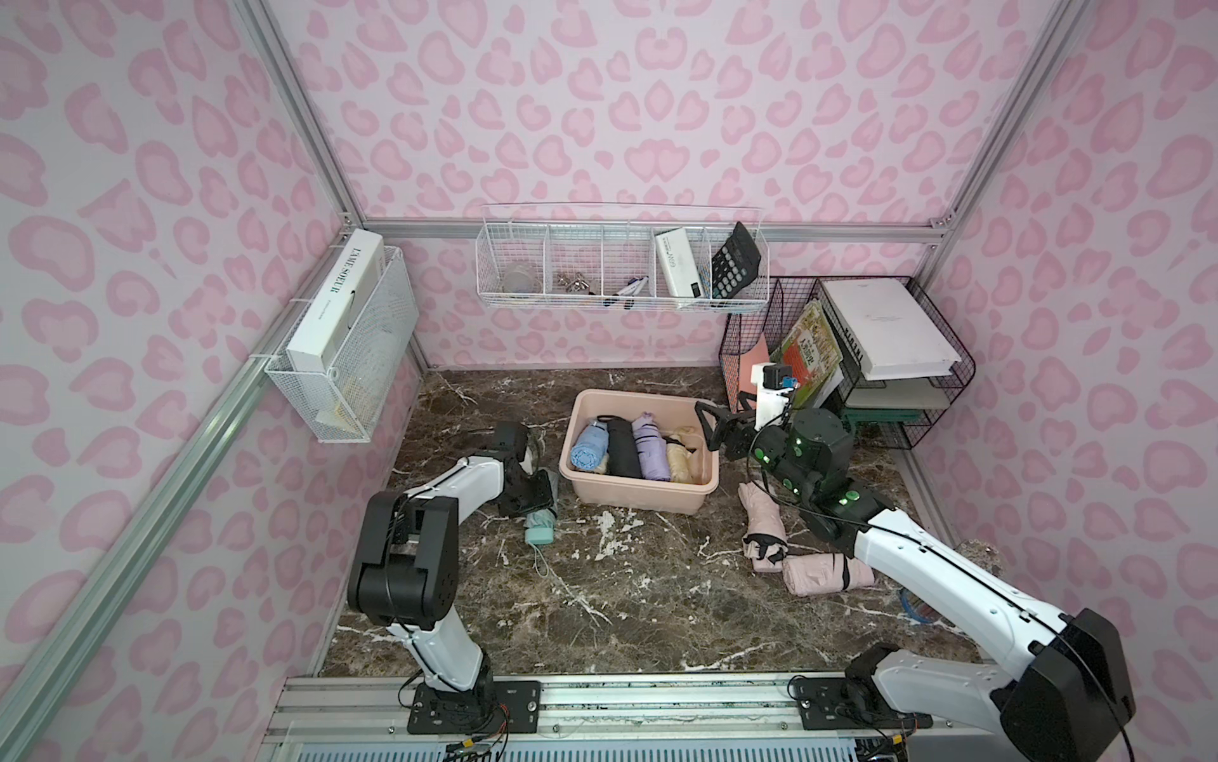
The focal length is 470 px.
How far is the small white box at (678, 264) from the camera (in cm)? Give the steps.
Opposite edges: (669, 231), (687, 297)
Physical size ~ 13.1 cm
Size in the image = sqrt((687 - 669)**2 + (297 - 231)**2) = 68 px
Distance = focal length * physical size / size in the image = 470 * 13.1 / 68 = 90.5 cm
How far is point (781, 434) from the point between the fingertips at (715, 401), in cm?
12.9
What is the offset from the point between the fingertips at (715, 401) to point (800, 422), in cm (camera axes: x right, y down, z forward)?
7.0, 2.7, -17.9
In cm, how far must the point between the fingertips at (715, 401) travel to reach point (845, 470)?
22.7
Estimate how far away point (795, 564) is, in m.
0.850
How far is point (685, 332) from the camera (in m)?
1.209
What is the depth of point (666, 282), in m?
0.947
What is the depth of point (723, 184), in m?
0.928
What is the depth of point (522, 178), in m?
0.914
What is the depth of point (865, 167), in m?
0.900
